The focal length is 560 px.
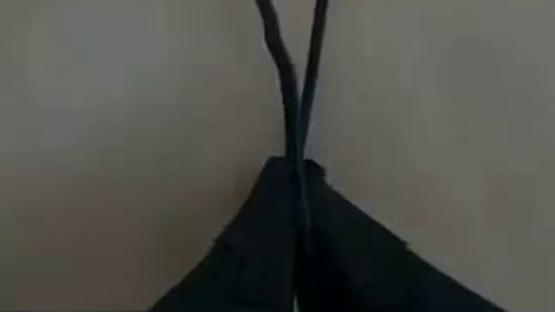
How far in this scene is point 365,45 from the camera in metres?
0.102

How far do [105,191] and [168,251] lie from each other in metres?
0.015

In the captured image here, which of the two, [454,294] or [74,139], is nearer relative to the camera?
[454,294]

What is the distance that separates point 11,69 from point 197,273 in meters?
0.056

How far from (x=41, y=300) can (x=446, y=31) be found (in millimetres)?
87

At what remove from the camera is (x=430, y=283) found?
6.7 centimetres

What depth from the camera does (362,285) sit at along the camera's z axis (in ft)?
0.219

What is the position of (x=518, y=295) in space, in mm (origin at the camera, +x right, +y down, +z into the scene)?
(43, 25, 107)

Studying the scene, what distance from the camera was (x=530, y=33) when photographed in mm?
105

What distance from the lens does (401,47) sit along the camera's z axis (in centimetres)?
10.3

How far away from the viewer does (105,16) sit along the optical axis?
0.097 meters

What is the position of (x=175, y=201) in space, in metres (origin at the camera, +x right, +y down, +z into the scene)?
(-0.018, 0.008, 0.100)

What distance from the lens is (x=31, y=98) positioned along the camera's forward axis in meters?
0.096

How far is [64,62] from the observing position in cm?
9.7

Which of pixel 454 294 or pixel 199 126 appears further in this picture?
pixel 199 126

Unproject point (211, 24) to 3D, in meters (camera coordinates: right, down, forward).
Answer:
(-0.012, -0.024, 0.099)

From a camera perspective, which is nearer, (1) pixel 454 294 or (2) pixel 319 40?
(1) pixel 454 294

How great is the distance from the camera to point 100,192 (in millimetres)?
98

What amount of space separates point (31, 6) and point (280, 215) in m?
0.058
